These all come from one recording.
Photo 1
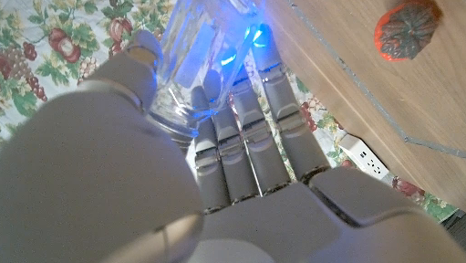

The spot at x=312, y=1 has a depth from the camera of 28.5 centimetres.
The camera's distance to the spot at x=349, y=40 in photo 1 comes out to 28.6 centimetres.
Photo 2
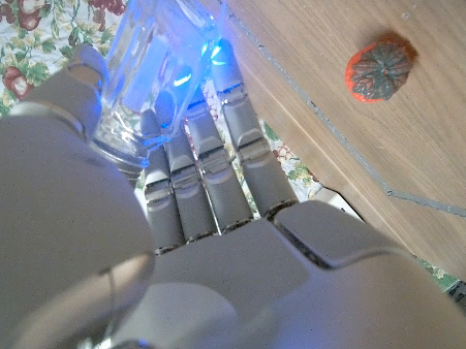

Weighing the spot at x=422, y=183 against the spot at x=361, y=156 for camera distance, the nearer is the spot at x=422, y=183.
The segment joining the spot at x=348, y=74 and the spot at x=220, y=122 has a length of 42.6 centimetres.
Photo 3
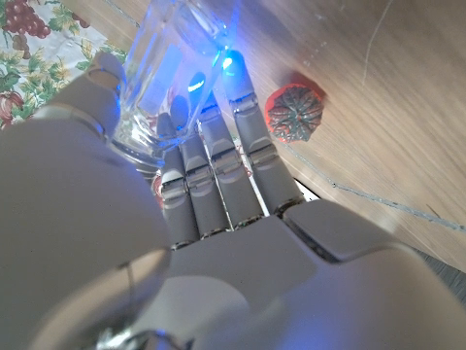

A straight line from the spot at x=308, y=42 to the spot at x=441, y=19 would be 5.8 centimetres long.
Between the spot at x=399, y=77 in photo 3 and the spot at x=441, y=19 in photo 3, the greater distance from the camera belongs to the spot at x=399, y=77 in photo 3.
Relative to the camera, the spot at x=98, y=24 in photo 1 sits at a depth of 59.6 centimetres.
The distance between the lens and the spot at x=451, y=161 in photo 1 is 30.1 centimetres.
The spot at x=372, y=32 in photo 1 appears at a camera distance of 24.0 centimetres.
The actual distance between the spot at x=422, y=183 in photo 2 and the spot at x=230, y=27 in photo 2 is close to 33.1 centimetres.
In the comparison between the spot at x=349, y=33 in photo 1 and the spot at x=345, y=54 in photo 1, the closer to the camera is the spot at x=349, y=33 in photo 1.
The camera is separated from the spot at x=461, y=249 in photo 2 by 38.7 centimetres.
